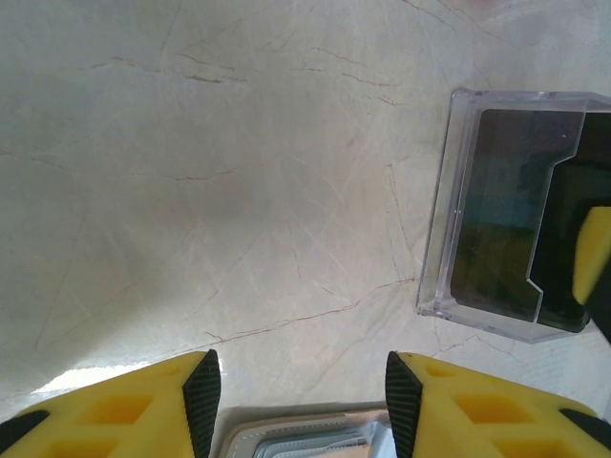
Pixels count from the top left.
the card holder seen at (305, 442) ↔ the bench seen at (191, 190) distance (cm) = 11
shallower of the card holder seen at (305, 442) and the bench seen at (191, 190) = bench
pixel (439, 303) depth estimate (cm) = 19
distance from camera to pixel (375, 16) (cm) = 13
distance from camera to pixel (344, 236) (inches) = 6
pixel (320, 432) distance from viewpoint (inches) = 6
